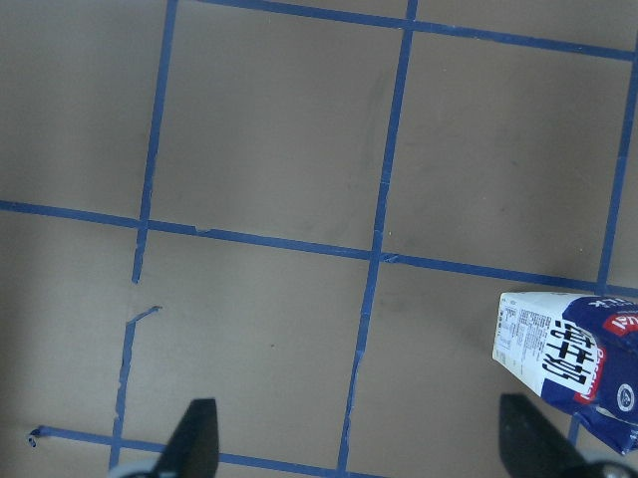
For the fingertips to be even with the milk at column 573, row 354, the arm must advance eight inches.
Horizontally, the milk at column 573, row 354 is offset from the gripper to the right.
